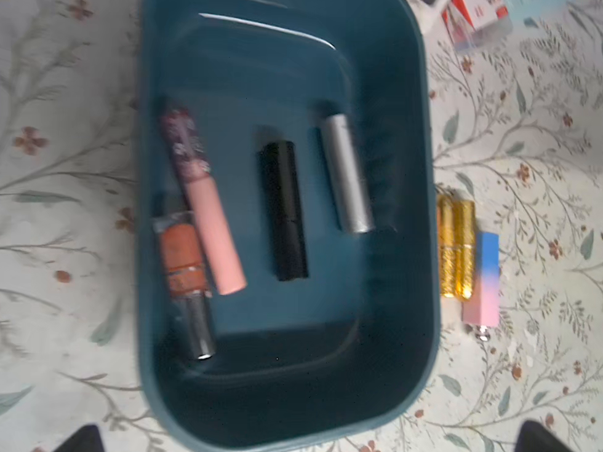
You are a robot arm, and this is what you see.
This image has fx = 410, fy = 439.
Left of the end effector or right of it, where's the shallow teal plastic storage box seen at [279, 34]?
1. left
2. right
1
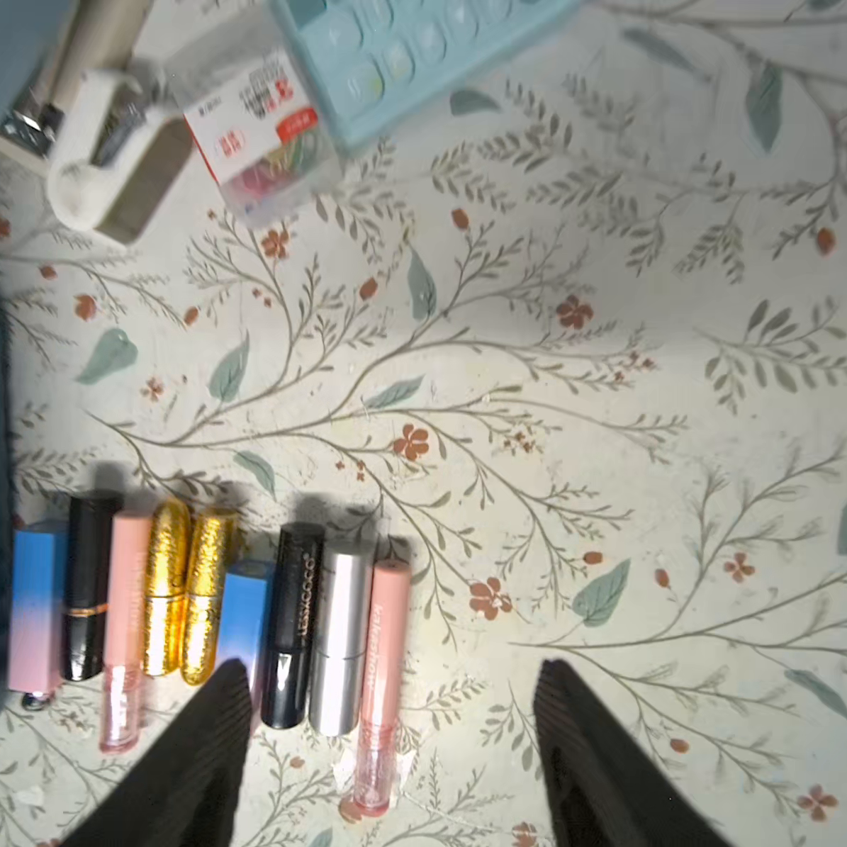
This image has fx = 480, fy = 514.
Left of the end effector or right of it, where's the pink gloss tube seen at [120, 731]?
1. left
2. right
1
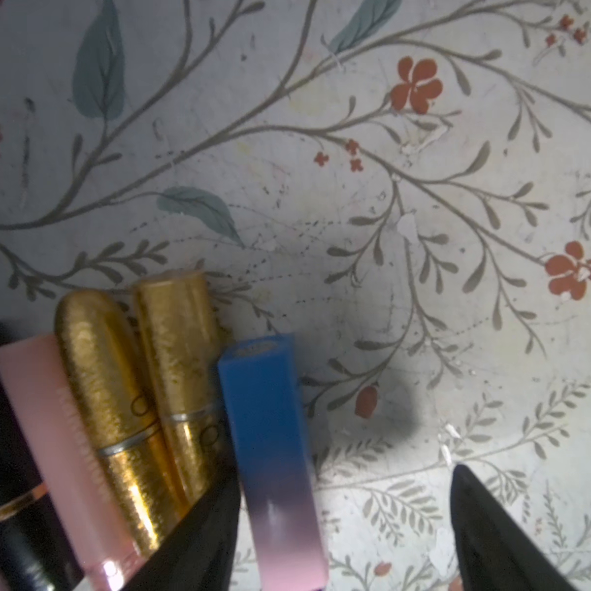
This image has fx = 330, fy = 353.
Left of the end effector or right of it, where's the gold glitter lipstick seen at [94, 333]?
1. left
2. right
1
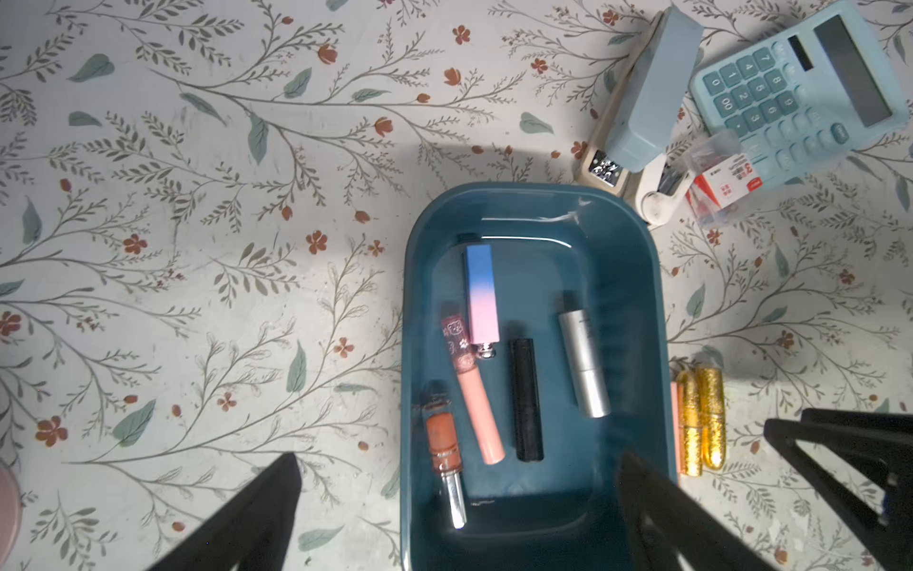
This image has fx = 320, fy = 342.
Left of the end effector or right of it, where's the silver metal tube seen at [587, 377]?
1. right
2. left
1
